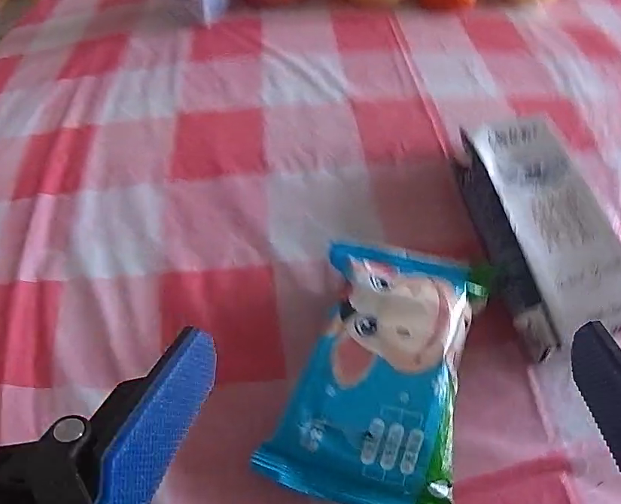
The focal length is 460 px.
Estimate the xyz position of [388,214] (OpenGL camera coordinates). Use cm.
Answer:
(4.0, 1.9, -23.4)

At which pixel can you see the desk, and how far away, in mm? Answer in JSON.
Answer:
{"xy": [214, 150], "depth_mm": 258}

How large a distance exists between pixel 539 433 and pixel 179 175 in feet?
0.73

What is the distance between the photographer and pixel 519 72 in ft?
0.99

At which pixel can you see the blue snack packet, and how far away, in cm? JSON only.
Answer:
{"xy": [375, 383], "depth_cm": 16.2}

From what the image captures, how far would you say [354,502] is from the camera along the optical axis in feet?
0.49

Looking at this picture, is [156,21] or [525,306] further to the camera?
[156,21]

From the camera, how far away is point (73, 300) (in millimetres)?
207

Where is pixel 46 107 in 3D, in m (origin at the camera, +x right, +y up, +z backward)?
(-0.195, 0.094, -0.282)

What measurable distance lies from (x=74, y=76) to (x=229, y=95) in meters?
0.13

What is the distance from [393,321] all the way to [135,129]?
7.81 inches

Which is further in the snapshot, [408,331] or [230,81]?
[230,81]

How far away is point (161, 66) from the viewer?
0.992 feet

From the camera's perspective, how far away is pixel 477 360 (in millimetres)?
192

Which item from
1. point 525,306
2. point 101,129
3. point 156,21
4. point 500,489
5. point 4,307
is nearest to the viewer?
point 500,489

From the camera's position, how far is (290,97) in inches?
11.12

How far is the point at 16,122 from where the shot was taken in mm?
276

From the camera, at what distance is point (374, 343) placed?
0.17 metres

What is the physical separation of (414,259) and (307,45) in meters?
0.20
